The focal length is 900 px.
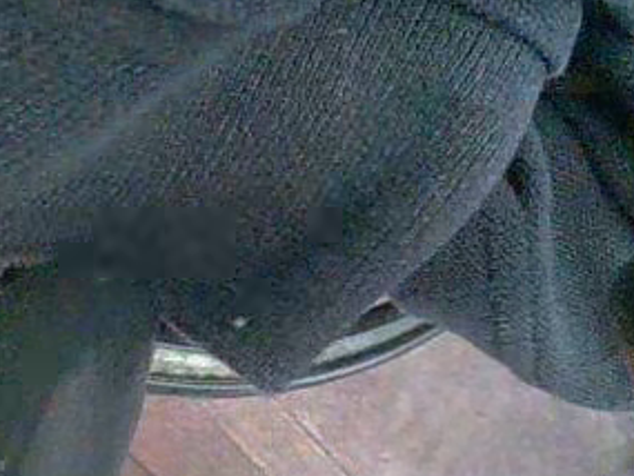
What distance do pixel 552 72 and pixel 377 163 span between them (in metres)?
0.02

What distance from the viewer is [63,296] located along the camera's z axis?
84mm

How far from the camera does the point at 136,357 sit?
95 millimetres

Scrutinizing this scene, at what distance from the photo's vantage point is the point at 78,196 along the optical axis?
0.09 m

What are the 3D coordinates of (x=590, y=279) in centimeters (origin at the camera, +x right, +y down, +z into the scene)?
(3.7, 0.6, 12.6)

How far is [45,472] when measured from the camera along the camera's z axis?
0.06m

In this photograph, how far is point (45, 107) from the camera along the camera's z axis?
0.08 metres

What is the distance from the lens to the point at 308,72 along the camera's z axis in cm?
10.0

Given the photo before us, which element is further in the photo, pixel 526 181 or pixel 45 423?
pixel 526 181

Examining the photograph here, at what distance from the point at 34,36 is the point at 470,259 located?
2.61 inches

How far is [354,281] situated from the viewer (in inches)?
4.40

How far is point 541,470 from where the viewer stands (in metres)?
0.66

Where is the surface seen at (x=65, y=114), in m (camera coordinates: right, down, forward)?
(-0.023, -0.011, 0.081)

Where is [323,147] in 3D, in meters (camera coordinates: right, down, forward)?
(0.001, -0.010, 0.106)

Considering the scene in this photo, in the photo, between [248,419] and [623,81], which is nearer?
[623,81]

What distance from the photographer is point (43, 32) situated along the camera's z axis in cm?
7.2

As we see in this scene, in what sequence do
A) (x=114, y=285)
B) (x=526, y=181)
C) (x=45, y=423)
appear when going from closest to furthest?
(x=45, y=423) → (x=114, y=285) → (x=526, y=181)

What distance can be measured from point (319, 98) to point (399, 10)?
0.01 meters

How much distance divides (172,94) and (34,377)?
3.5cm

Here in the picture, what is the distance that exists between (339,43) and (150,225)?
30 mm

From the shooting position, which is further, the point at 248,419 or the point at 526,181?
the point at 248,419

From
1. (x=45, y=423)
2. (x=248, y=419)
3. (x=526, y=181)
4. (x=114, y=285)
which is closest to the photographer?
(x=45, y=423)
